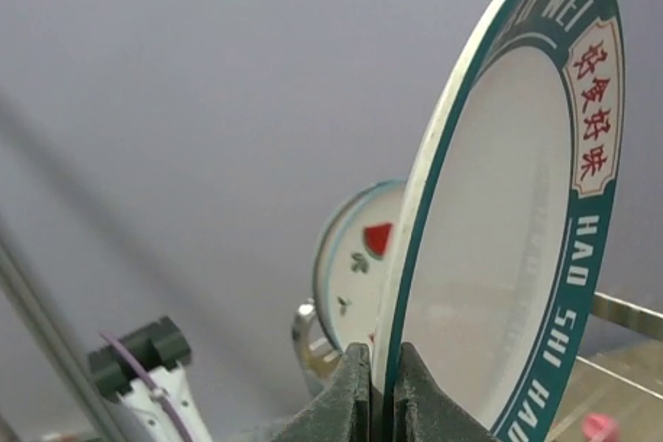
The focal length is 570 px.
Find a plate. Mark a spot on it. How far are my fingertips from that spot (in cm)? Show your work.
Where the fingertips would meet: at (381, 343), depth ~ 15.0 cm
Plate: at (355, 245), depth ~ 55.1 cm
Forward = object depth - fingertip depth = 55.1 - 15.0 = 40.1 cm
Right of the fingertips ~ -2.9 cm
Down from the fingertips ~ -5.2 cm
Straight-line distance = sqrt(forward**2 + right**2 + down**2) = sqrt(40.1**2 + (-2.9)**2 + (-5.2)**2) = 40.5 cm
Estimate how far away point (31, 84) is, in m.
0.736
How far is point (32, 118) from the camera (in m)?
0.756
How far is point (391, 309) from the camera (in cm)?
11.3
